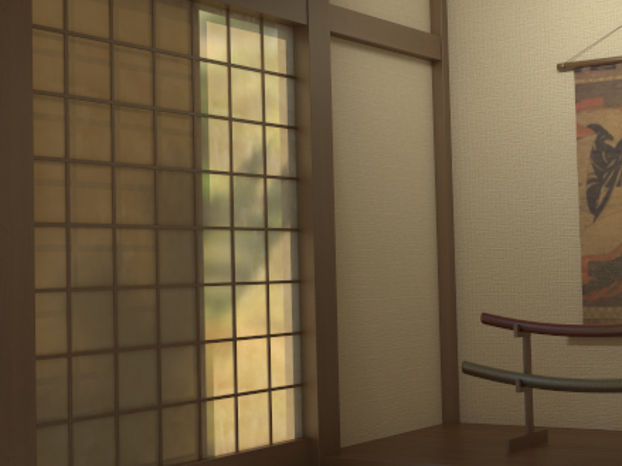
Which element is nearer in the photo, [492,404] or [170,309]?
[170,309]

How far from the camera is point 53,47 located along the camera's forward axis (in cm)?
485

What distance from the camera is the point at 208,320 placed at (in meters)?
5.56

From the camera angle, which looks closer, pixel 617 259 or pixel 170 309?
pixel 170 309

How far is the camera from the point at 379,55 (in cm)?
680

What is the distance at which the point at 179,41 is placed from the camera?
546 centimetres

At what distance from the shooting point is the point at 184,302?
214 inches

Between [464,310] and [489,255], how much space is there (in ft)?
1.18

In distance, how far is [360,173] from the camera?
6.60 meters

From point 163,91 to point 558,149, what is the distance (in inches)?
99.3

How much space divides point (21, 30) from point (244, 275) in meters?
1.68

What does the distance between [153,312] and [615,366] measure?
2725 millimetres

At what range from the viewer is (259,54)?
594cm

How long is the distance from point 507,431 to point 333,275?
1.40 m

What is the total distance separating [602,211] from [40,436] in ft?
11.1

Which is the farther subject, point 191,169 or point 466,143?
point 466,143

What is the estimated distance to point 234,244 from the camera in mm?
5716

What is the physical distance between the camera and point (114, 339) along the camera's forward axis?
507 cm

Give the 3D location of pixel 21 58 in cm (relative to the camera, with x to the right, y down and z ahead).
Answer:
(-105, -64, 459)

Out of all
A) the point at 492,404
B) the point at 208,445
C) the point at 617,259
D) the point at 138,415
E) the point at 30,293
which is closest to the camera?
the point at 30,293

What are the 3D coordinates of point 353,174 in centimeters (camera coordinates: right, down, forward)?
(22, -30, 654)

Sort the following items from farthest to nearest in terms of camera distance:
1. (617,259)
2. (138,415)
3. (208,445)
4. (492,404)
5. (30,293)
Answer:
1. (492,404)
2. (617,259)
3. (208,445)
4. (138,415)
5. (30,293)

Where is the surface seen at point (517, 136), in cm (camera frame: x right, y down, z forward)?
(117, -54, 704)
